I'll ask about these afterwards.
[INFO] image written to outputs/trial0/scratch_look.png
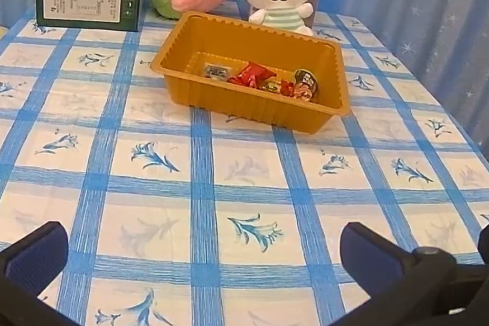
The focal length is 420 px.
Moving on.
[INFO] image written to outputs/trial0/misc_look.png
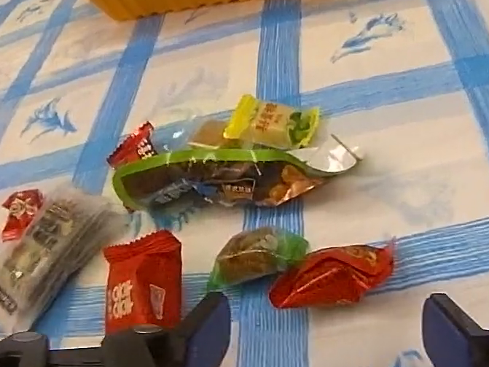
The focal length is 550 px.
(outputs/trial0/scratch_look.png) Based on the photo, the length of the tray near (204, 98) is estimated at 0.27 meters.
